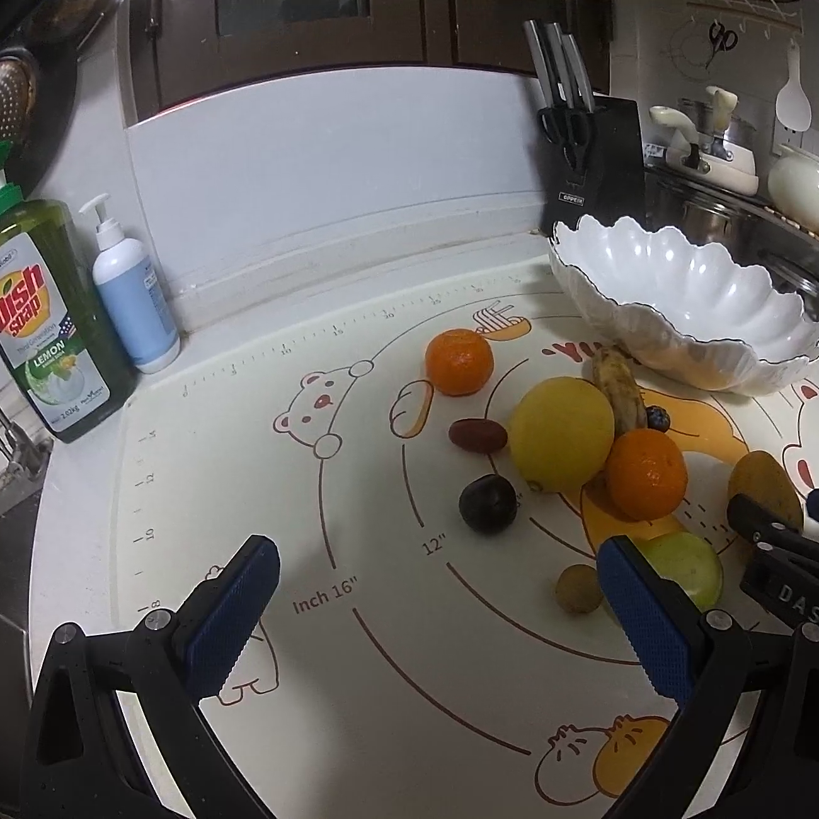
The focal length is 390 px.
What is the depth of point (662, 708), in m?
0.115
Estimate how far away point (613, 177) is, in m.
0.393
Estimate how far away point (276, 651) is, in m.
0.145
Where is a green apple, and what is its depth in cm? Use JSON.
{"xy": [681, 558], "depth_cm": 12.7}
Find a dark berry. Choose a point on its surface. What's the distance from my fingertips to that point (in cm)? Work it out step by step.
Where the fingertips would meet: pixel (437, 528), depth ≈ 13.1 cm
Dark berry: pixel (489, 504), depth ≈ 17.8 cm
Ahead = object depth - fingertip depth = 17.8 - 13.1 = 4.7 cm
Right of the fingertips ≈ 2.4 cm
Down from the fingertips ≈ 0.1 cm
Distance = sqrt(ahead^2 + right^2 + down^2) = sqrt(4.7^2 + 2.4^2 + 0.1^2) = 5.3 cm
